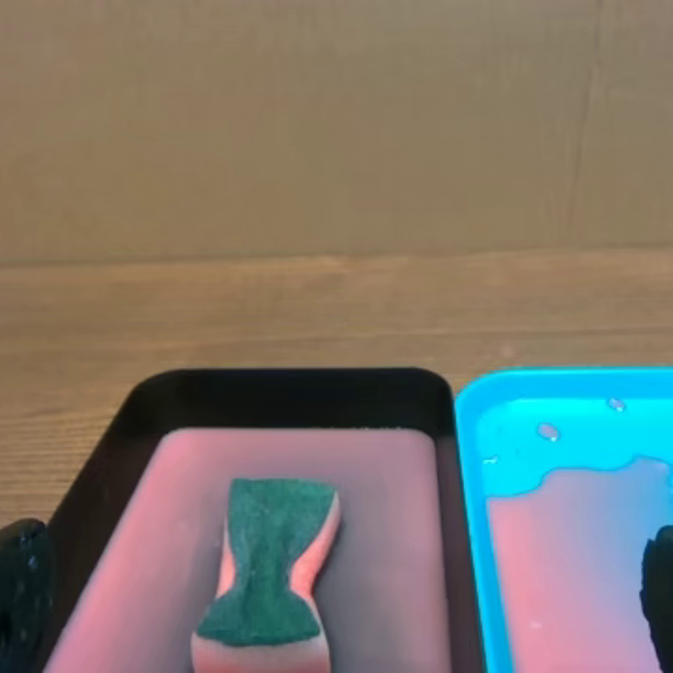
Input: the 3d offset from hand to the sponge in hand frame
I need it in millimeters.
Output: Left 34 mm, down 132 mm, forward 87 mm
